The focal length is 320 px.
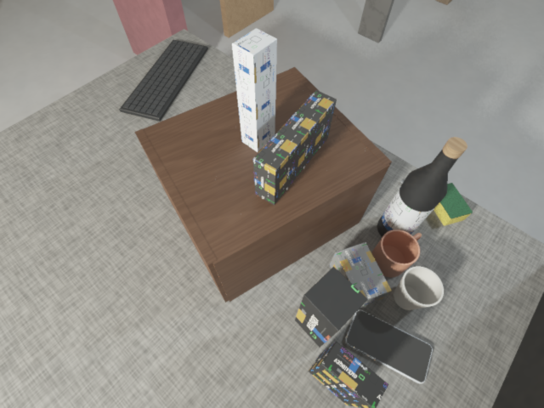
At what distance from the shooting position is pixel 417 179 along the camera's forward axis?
578 millimetres

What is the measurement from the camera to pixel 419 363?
608 millimetres

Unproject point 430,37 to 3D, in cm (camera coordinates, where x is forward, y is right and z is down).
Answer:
(224.9, 111.4, -116.8)

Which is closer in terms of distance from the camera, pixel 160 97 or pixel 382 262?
pixel 382 262

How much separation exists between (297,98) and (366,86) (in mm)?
1520

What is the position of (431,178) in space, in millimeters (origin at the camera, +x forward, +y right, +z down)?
(558, 278, -44)

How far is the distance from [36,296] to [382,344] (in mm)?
717

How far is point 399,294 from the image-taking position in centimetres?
64.0

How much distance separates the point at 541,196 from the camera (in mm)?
1584

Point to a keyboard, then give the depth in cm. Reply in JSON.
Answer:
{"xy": [164, 81], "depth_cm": 99.6}

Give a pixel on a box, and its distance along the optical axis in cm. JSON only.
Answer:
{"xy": [348, 377], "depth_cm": 44.5}

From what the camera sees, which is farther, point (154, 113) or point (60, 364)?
point (154, 113)

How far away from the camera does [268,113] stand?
0.534 m

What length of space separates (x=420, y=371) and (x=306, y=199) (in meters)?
0.396

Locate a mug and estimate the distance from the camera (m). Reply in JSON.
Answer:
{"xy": [396, 251], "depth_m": 0.729}

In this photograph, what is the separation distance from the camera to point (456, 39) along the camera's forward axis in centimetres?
224.2

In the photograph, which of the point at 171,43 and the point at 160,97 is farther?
the point at 171,43

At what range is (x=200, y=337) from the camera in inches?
25.05

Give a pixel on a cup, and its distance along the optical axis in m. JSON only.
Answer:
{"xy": [418, 289], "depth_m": 0.672}

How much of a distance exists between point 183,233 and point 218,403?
0.356 m

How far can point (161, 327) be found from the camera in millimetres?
645
